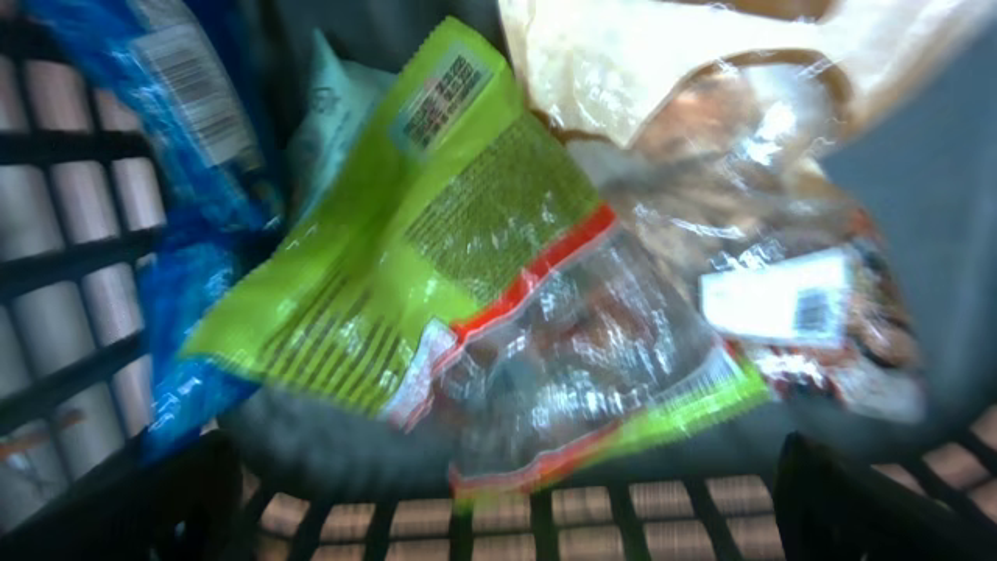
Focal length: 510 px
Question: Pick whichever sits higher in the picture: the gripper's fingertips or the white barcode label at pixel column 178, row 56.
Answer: the white barcode label at pixel column 178, row 56

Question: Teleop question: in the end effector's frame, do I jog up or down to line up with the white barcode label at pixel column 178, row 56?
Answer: up

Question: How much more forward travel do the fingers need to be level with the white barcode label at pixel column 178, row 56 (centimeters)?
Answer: 10.8

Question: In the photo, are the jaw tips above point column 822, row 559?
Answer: yes

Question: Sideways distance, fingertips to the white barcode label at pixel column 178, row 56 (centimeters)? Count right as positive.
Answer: -10.5

